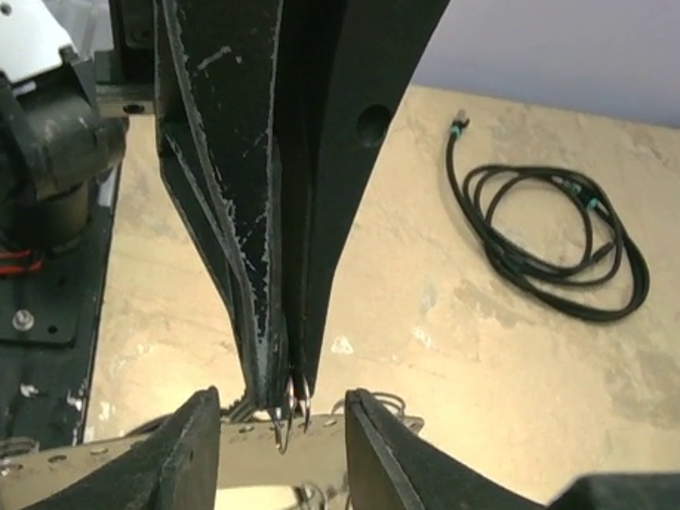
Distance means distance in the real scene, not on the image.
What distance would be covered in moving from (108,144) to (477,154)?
41.0 centimetres

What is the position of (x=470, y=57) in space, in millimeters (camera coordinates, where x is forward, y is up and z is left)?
(740, 222, -145)

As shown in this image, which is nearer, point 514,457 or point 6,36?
point 6,36

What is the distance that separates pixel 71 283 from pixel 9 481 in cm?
14.3

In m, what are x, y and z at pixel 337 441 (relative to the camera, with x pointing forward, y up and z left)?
(0.415, -0.120, 0.002)

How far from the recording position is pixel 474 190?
641 millimetres

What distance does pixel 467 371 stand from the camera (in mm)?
512

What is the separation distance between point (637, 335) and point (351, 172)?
526 mm

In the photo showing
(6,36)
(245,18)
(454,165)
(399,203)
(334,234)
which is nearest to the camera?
(245,18)

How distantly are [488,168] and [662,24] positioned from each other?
0.280 m

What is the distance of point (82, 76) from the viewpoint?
1.225 feet

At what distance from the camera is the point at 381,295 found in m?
0.533

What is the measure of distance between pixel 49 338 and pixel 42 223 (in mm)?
79

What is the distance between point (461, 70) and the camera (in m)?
0.752

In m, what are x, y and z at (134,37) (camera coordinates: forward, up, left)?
(0.140, 0.048, 0.046)

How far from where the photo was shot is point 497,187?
65.7 cm

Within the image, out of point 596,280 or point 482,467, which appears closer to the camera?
point 482,467

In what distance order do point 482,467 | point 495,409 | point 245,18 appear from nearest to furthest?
point 245,18
point 482,467
point 495,409

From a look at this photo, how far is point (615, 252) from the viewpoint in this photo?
646 mm

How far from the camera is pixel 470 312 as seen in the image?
55.0 cm

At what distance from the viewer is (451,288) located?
559mm

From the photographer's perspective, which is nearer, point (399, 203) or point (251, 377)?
point (251, 377)

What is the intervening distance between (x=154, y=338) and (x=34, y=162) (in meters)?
0.154
